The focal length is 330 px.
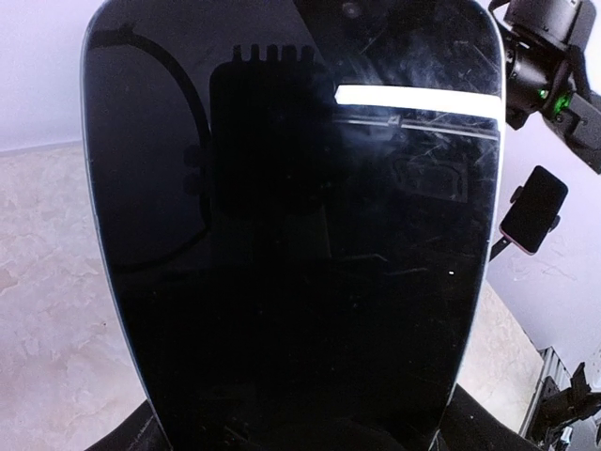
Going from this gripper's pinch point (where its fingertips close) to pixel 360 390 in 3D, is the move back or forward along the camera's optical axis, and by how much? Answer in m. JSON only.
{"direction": "back", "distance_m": 0.028}

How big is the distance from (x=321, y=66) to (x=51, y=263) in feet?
1.147

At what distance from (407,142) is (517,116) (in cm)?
26.3

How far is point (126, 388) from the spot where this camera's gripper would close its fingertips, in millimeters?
232

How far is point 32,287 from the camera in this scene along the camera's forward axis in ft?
0.814

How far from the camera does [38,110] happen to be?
330mm

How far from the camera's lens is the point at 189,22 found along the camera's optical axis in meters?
0.044

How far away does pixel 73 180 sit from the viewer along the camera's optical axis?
0.348m

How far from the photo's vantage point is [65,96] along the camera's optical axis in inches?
13.60

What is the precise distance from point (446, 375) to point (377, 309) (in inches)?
1.07

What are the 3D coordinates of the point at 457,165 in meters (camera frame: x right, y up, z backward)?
(0.028, 0.011, -0.055)

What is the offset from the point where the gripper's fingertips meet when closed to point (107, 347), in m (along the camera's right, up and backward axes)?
(-0.179, -0.060, -0.161)

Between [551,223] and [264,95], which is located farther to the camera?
[551,223]

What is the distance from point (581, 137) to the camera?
19.4cm

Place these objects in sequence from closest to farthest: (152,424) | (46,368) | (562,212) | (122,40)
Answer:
(122,40) < (152,424) < (46,368) < (562,212)

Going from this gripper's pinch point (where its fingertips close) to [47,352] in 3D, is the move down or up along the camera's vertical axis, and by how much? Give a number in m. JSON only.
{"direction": "down", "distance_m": 0.062}

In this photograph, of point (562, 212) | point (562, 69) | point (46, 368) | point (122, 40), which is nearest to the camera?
point (122, 40)

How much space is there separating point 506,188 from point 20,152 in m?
0.905

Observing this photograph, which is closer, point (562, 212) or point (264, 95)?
point (264, 95)

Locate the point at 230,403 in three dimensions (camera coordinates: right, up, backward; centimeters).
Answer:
(-1.5, -3.9, -6.5)

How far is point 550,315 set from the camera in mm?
598

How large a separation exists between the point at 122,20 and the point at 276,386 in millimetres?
76

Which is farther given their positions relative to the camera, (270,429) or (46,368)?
(46,368)

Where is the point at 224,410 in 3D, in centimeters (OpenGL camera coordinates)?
(-1.7, -4.1, -6.5)

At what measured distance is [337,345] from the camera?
2.47 inches

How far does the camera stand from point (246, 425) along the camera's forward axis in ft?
0.219

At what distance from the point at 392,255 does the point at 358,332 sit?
1.7 centimetres
